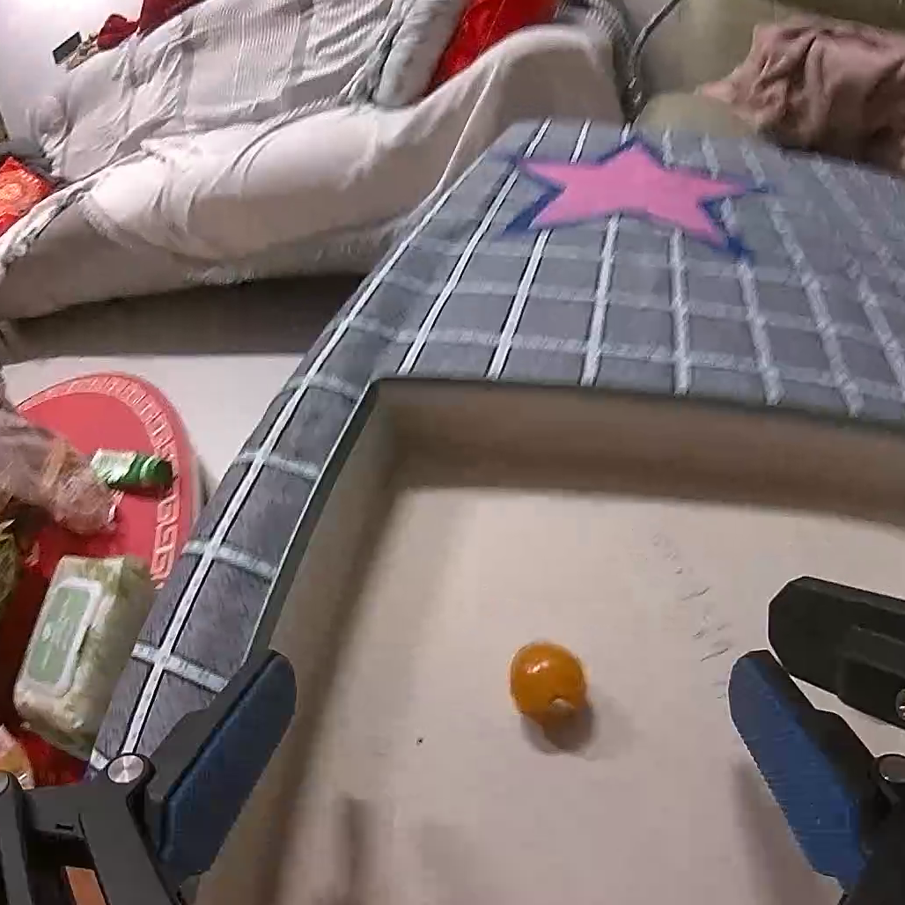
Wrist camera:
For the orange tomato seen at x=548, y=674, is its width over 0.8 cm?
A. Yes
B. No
A
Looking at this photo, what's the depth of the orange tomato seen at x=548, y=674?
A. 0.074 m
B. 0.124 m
B
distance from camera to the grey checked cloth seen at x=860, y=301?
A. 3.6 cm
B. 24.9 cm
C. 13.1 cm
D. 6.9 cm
B
